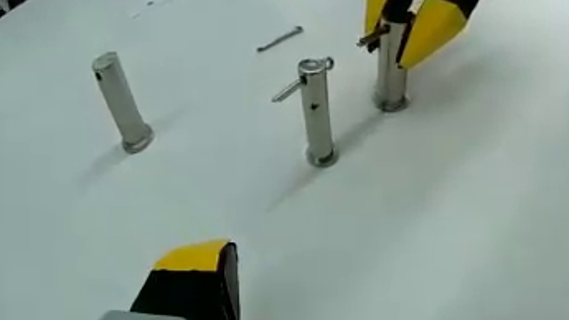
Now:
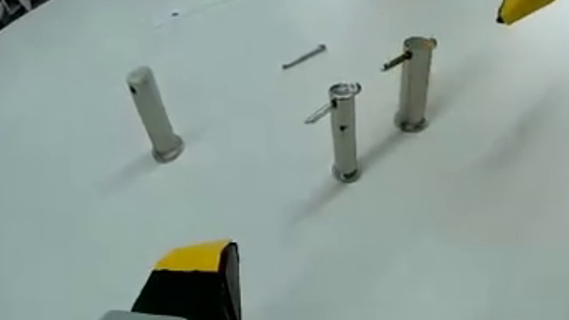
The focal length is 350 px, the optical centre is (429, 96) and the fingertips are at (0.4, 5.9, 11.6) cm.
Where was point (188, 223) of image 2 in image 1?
[165, 213]
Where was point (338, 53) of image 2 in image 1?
[315, 34]
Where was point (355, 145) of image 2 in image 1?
[329, 126]
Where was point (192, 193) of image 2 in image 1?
[165, 182]
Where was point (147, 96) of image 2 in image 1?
[114, 84]
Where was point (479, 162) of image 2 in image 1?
[463, 142]
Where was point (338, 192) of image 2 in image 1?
[314, 176]
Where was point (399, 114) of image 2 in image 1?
[378, 94]
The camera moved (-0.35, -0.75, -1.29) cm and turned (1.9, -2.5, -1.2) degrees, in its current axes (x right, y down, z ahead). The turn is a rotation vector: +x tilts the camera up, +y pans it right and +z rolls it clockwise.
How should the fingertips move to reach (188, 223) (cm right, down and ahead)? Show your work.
Match in image 1: (165, 213)
Lens distortion: too large to triangulate
Estimated depth ~ 15.9 cm
Right of the camera ~ -14.1 cm
Down from the camera ~ 7.5 cm
From the fingertips = (right, down, depth) - fingertips = (-14.1, 7.5, 15.9) - (0.4, 5.9, 11.6) = (-14.5, 1.6, 4.3) cm
If I closed now, would that point be between the fingertips? no
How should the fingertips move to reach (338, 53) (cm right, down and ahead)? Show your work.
Match in image 1: (315, 34)
Lens distortion: small
With the camera's turn undone = (315, 34) rotated by (-1.9, 2.5, 1.2) degrees = (333, 44)
Shift in y = 44 - 53 = -9 px, too small to triangulate
Estimated depth ~ 33.2 cm
Right of the camera ~ -8.9 cm
Down from the camera ~ -4.2 cm
From the fingertips = (right, down, depth) - fingertips = (-8.9, -4.2, 33.2) - (0.4, 5.9, 11.6) = (-9.3, -10.1, 21.6) cm
If I closed now, would that point be between the fingertips? no
